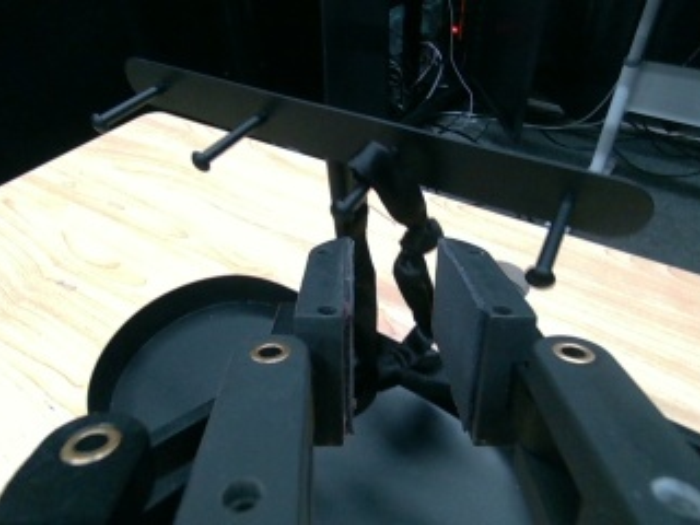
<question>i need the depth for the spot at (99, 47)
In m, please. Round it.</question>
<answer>1.22</answer>
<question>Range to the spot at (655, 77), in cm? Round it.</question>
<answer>126</answer>
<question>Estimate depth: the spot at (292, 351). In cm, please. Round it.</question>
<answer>7</answer>
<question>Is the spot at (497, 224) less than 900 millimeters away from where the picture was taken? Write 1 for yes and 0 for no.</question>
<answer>1</answer>
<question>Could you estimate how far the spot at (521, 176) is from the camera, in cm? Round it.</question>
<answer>16</answer>
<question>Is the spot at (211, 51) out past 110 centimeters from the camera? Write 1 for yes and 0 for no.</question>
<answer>1</answer>
